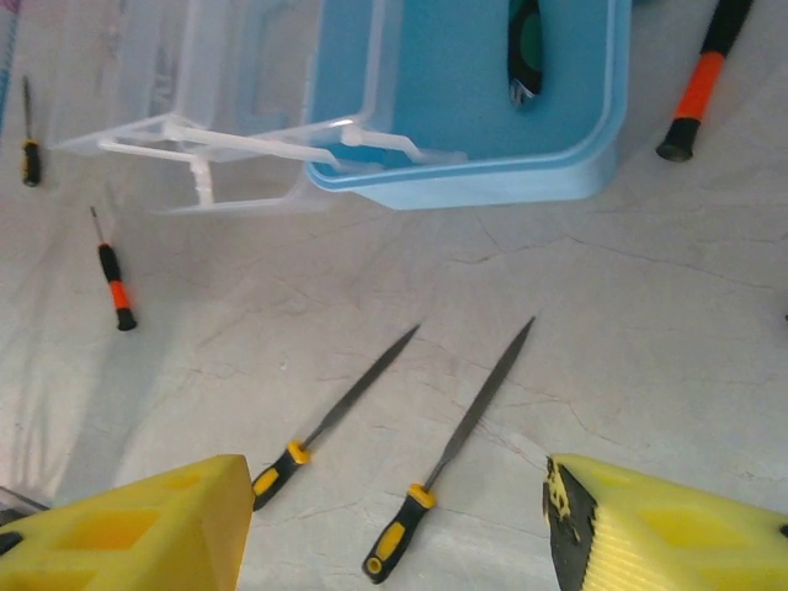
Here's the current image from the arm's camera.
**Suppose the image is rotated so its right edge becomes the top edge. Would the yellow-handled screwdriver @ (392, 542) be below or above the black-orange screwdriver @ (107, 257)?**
above

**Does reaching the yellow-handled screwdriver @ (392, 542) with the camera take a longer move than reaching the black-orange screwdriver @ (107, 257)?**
no

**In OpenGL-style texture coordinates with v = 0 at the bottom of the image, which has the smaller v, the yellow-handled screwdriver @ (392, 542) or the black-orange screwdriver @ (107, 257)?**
the yellow-handled screwdriver

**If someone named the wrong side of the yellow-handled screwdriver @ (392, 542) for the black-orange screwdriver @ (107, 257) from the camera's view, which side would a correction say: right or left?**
left

